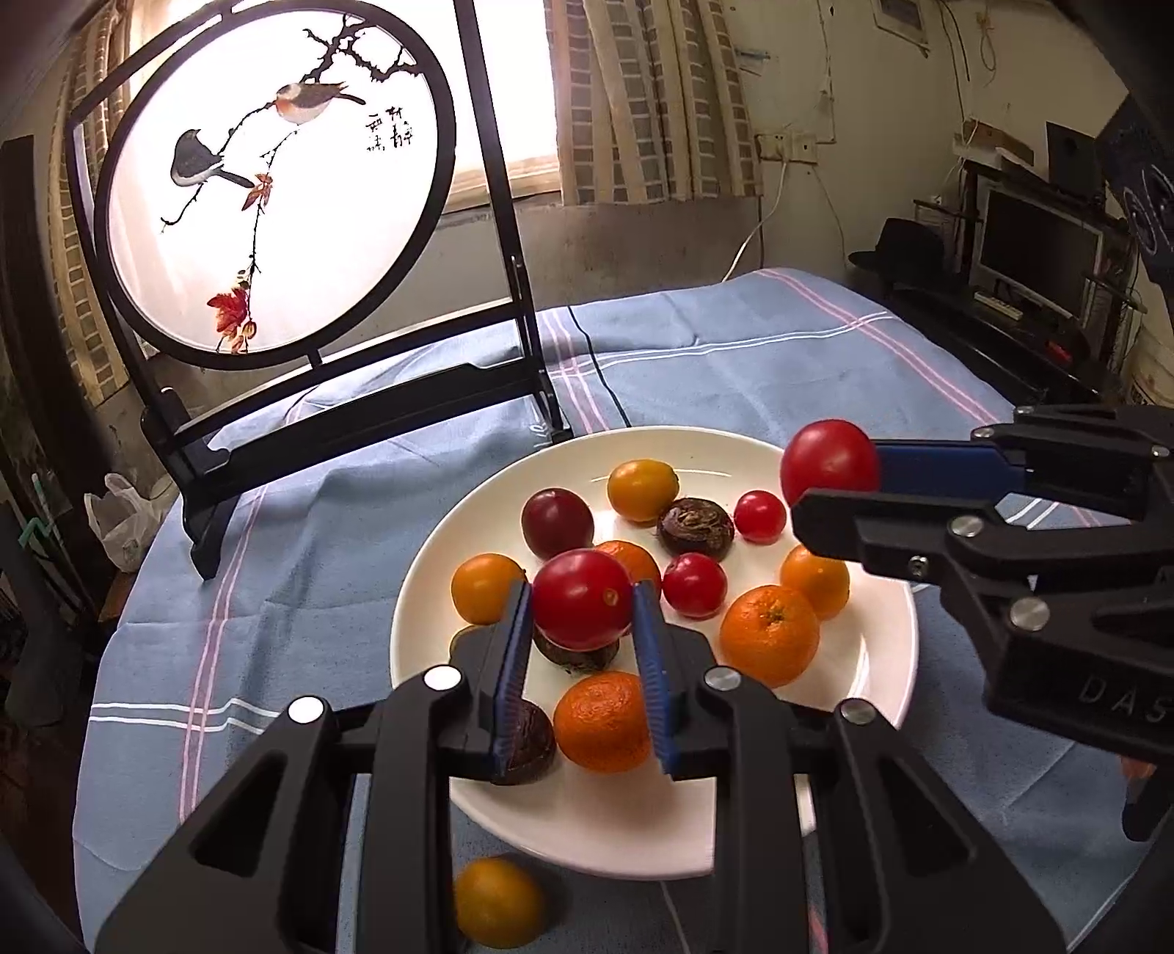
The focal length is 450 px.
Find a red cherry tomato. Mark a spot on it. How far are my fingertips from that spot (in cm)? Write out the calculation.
Where the fingertips would meet: pixel (580, 600), depth: about 13.1 cm
Red cherry tomato: pixel (760, 514), depth: about 23.5 cm
Ahead = object depth - fingertip depth = 23.5 - 13.1 = 10.4 cm
Right of the fingertips: about 9.9 cm
Down from the fingertips: about -1.7 cm
Distance = sqrt(ahead^2 + right^2 + down^2) = sqrt(10.4^2 + 9.9^2 + (-1.7)^2) = 14.5 cm
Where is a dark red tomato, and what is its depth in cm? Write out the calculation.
Location: (580, 588)
Edges: (582, 549), (582, 651)
Apparent span = 651 - 549 = 102 px
Actual span: about 2.8 cm
Depth = focal length * actual span / apparent span = 450 * 2.8 / 102 = 12.4 cm
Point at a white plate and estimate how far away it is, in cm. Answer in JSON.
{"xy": [637, 823], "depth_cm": 14.1}
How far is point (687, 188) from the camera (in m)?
0.748
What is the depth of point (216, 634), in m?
0.239
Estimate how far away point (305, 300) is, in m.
0.271
